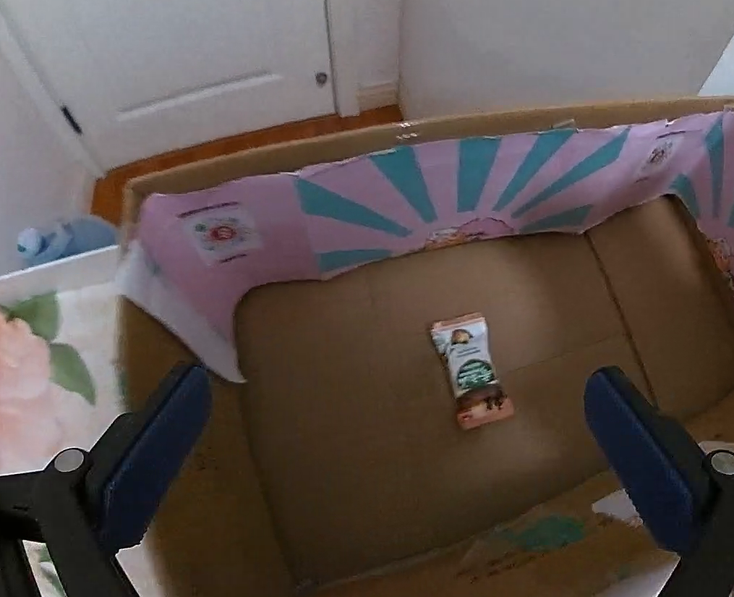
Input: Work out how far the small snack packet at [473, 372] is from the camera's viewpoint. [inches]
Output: 8.3
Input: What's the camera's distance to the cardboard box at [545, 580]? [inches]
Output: 4.2
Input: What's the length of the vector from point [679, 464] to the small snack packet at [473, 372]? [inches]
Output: 5.8
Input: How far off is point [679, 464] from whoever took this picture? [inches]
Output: 2.5
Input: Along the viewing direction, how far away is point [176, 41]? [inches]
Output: 33.4
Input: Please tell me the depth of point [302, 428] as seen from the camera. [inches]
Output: 8.0
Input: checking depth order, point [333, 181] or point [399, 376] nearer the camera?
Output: point [333, 181]
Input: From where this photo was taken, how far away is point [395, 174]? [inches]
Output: 6.6
